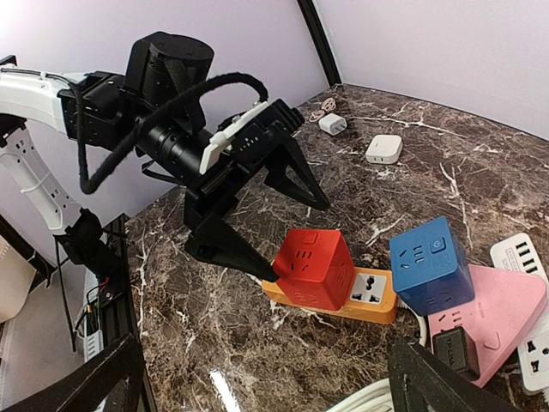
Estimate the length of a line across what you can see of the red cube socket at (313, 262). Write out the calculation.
True span ≈ 7.9 cm
Edge pixels: (312, 308), (314, 230)
Span in pixels = sqrt((314 - 312)^2 + (308 - 230)^2) = 78 px
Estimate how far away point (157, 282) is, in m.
0.469
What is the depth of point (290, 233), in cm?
30.0
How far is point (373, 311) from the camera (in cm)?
26.4
